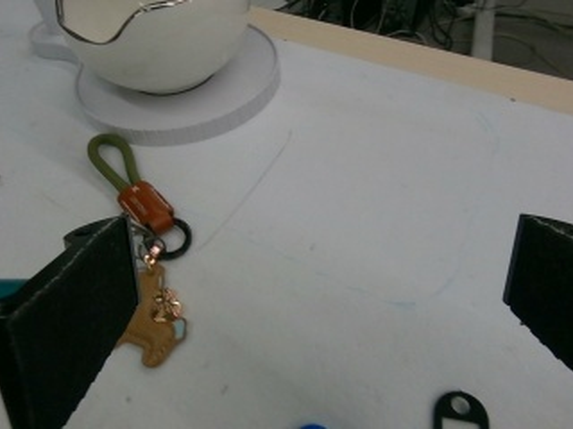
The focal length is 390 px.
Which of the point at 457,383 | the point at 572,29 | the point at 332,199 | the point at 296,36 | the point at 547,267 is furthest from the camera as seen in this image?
the point at 572,29

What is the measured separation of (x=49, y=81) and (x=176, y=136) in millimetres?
157

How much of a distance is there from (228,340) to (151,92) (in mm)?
190

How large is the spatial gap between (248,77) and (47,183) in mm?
164

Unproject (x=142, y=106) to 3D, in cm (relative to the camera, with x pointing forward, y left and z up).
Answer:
(28.9, 10.8, 8.1)

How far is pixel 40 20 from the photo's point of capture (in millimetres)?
408

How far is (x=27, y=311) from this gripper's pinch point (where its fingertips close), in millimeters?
72

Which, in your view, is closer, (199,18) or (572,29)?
(199,18)

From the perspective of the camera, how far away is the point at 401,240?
0.737 feet

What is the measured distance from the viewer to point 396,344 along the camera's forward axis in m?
0.189

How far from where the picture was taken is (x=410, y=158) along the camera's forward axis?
263mm

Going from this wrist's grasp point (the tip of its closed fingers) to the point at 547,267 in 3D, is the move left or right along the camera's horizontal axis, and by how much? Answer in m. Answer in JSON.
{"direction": "right", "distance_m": 0.048}

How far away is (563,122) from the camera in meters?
0.279

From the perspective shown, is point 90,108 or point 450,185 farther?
point 90,108

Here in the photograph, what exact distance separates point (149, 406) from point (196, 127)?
17.9 centimetres

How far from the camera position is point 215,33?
251 millimetres

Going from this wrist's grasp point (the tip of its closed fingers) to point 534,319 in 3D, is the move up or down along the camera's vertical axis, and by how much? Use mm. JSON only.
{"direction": "down", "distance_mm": 17}

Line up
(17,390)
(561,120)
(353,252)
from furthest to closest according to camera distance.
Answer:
(561,120) > (353,252) > (17,390)

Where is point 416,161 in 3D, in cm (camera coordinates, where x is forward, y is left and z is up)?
(26.2, -8.7, 3.5)

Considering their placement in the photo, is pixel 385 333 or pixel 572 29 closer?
pixel 385 333

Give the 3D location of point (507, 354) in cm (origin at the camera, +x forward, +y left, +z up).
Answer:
(18.5, -10.4, -6.6)

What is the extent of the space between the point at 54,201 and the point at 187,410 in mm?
165

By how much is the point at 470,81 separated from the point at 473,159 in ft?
0.377

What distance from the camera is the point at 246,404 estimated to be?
17.5cm

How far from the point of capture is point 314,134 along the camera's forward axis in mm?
281

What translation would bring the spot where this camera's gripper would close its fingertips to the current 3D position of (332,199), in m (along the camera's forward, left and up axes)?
(0.132, -0.022, 0.016)

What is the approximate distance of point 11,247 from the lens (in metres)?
0.230
